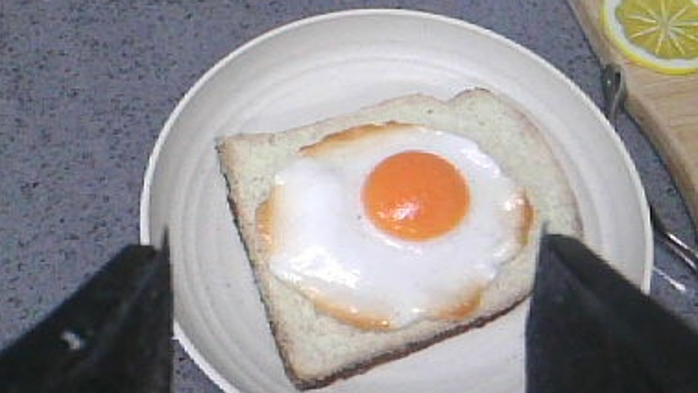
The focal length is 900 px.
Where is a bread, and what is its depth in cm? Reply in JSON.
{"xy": [322, 349], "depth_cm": 32.4}
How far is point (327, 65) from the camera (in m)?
0.412
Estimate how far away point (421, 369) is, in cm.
33.7
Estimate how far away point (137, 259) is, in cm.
10.5
